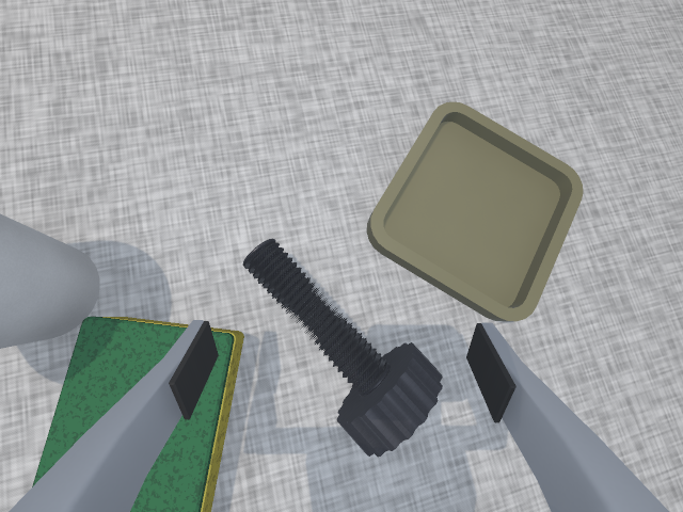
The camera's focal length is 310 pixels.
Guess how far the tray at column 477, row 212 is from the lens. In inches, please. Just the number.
7.2

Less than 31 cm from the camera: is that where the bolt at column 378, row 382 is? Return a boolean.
true

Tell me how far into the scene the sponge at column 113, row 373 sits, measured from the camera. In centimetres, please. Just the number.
12.4

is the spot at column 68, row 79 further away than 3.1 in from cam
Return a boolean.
true

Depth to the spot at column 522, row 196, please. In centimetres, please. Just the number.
18.9

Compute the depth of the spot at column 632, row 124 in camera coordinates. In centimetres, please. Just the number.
21.3

